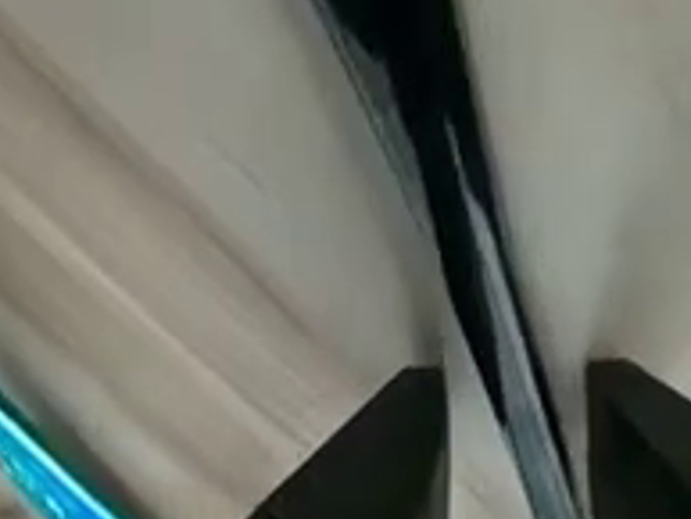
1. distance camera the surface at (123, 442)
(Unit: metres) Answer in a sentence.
The surface at (123, 442) lies at roughly 0.124 m from the camera.
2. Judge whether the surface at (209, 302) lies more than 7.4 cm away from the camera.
yes
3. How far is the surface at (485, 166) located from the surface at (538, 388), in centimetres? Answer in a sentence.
The segment joining the surface at (485, 166) and the surface at (538, 388) has a length of 2.5 cm.
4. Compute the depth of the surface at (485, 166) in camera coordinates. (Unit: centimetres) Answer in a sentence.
The range from the camera to the surface at (485, 166) is 9.6 cm.
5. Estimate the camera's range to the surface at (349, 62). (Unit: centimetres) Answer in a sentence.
The camera is separated from the surface at (349, 62) by 9.2 cm.
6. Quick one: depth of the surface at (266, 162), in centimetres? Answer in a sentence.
The surface at (266, 162) lies at roughly 10.0 cm from the camera.
